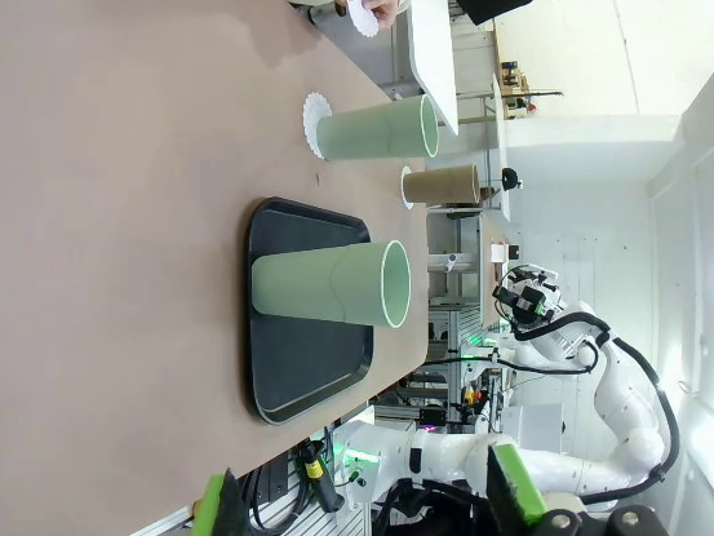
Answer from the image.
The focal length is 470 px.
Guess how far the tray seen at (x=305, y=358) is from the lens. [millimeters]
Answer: 614 mm
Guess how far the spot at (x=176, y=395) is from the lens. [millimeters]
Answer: 391 mm
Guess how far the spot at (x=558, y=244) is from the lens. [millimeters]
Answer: 3736 mm
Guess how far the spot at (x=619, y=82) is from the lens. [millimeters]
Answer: 3082 mm
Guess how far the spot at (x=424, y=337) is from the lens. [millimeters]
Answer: 1223 mm
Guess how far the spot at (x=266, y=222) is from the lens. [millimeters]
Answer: 525 mm
